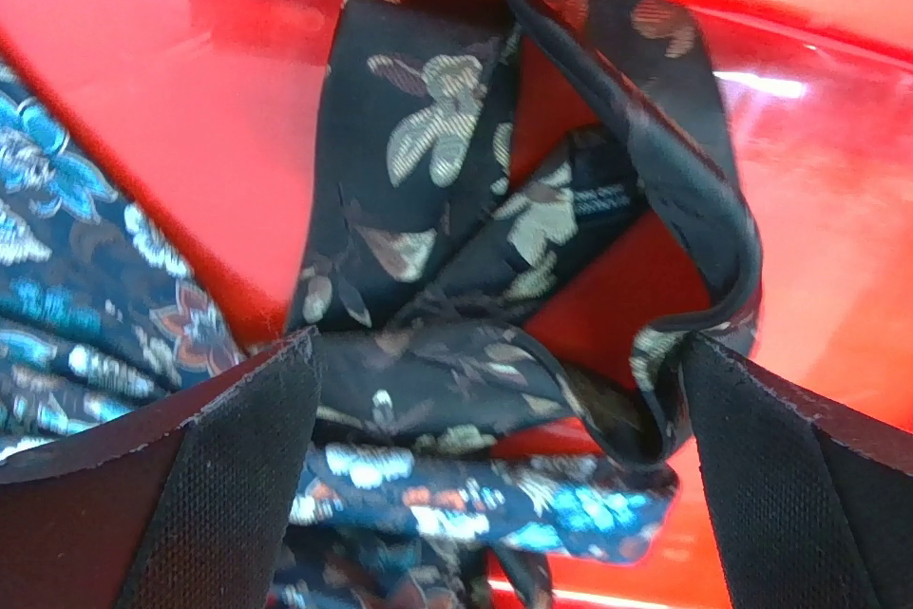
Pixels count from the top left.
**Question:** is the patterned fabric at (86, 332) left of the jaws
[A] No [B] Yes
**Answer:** B

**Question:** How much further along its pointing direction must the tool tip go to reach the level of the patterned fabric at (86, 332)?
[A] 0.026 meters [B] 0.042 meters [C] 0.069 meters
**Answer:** A

